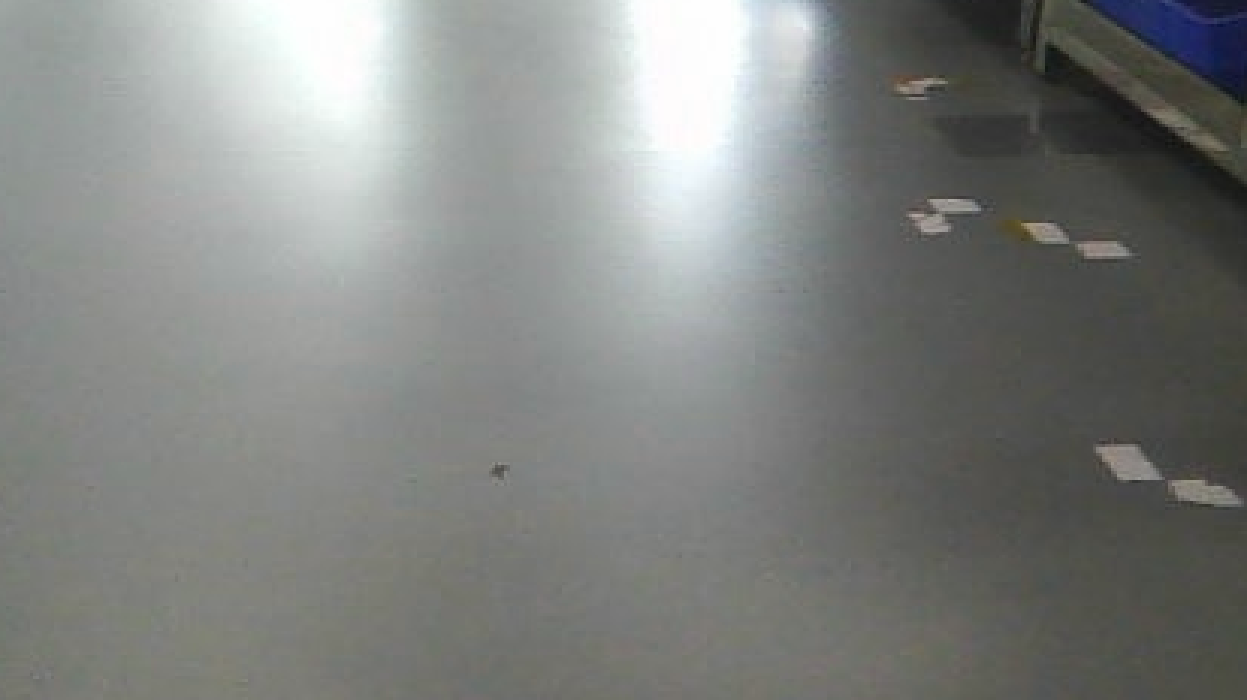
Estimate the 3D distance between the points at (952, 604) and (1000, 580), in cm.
6.3
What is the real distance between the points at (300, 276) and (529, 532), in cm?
65.2
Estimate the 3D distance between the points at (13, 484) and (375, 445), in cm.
40.1
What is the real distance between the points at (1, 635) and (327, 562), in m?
0.319
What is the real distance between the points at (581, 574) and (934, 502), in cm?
39.8
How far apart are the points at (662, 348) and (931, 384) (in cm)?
33.0
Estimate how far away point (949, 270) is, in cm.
201.4
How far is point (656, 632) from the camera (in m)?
1.421
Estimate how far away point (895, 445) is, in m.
1.694
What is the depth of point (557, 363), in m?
1.856
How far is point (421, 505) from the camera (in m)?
1.609
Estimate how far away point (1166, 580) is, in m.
1.477
